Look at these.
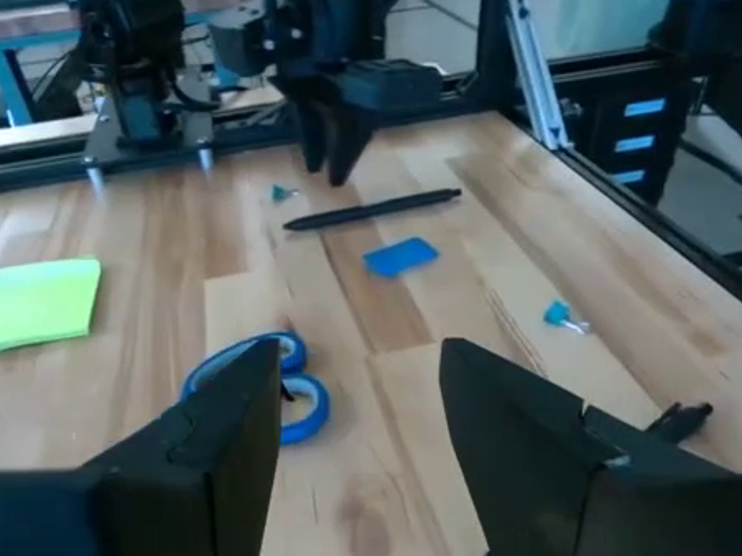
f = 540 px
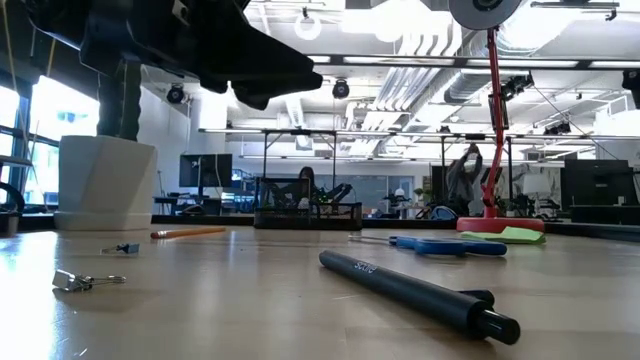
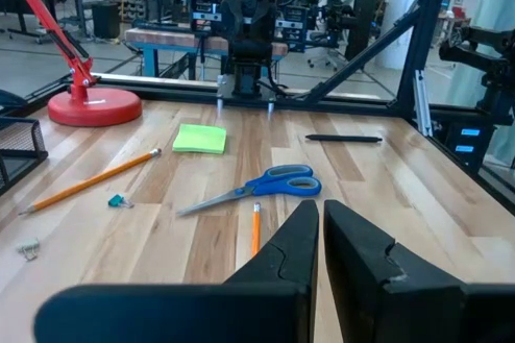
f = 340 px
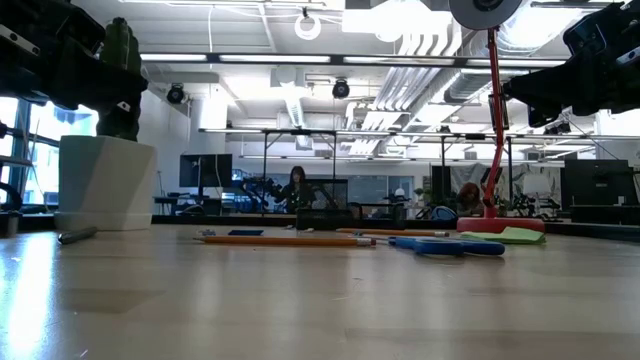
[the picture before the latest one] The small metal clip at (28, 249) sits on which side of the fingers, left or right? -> Left.
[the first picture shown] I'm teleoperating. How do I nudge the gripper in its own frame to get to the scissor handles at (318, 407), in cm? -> Left: 1.3 cm, down: 10.0 cm, forward: 13.3 cm.
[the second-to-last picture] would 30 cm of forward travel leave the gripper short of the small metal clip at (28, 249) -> No.
